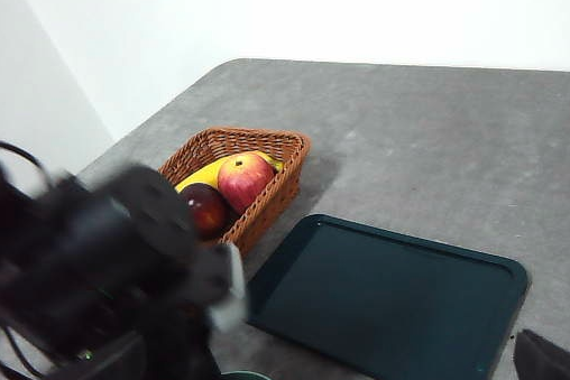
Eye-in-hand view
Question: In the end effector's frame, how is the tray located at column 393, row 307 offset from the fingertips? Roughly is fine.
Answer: right by 6 centimeters / down by 18 centimeters / forward by 32 centimeters

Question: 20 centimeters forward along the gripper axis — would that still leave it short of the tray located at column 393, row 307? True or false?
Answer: true

